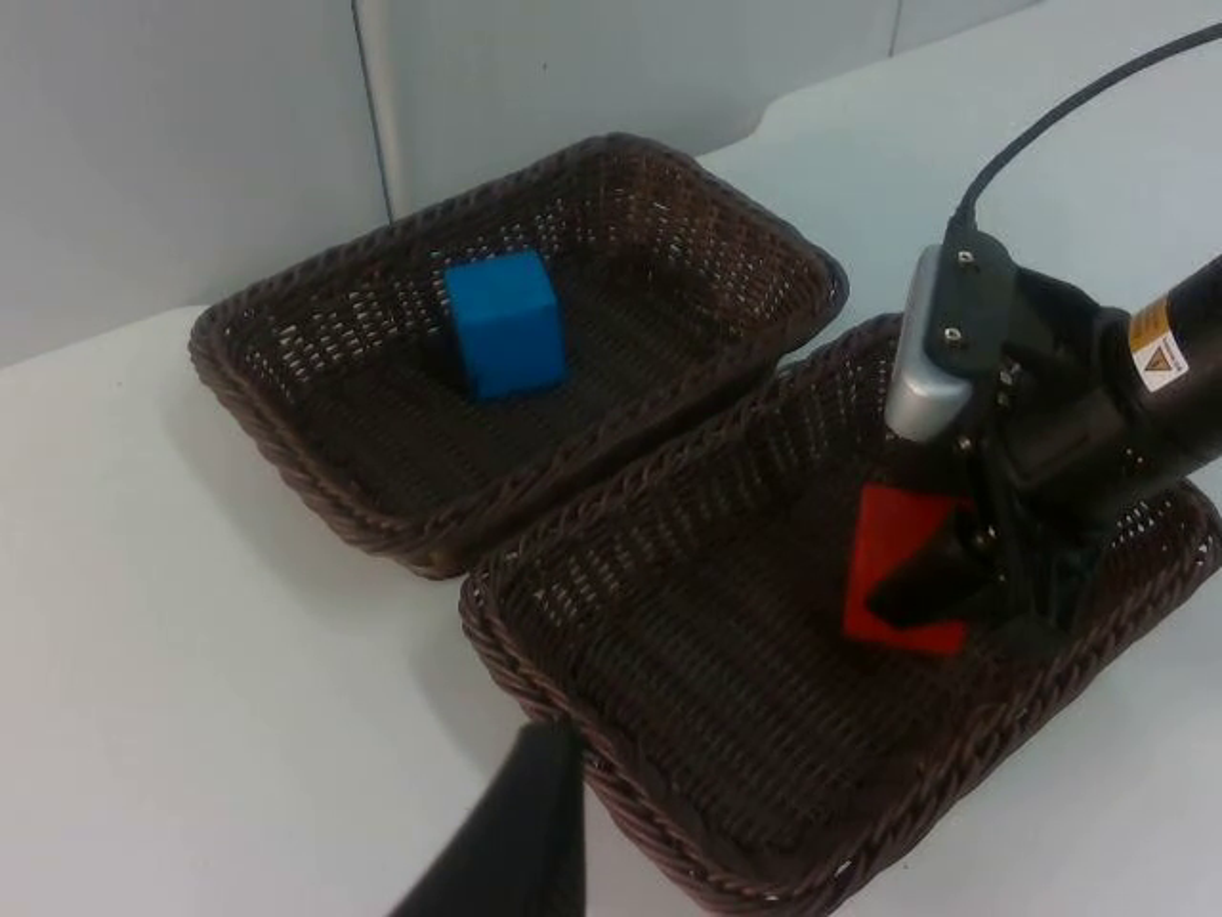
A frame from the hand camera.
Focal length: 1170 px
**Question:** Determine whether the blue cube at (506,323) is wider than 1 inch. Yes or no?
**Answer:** yes

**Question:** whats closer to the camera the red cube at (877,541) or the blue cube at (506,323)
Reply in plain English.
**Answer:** I'd say the red cube.

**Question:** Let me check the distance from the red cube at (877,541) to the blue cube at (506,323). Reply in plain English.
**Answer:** It's about 8.2 inches.

